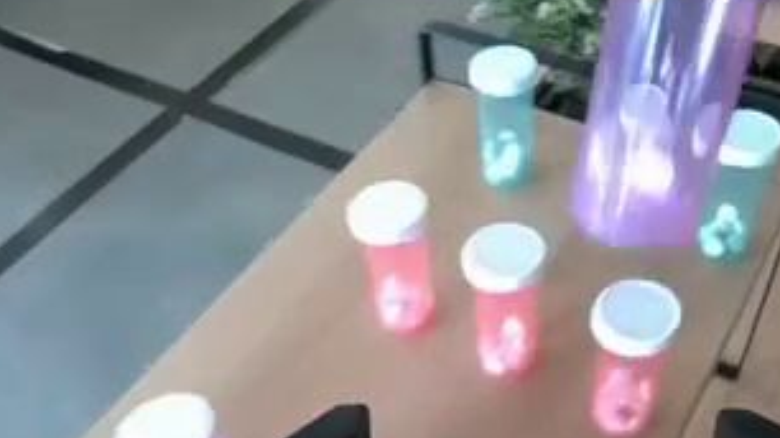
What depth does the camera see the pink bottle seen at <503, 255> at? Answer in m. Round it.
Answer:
0.28 meters
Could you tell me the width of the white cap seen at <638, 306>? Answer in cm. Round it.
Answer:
3 centimeters
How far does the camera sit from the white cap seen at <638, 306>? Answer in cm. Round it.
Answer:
26 centimeters
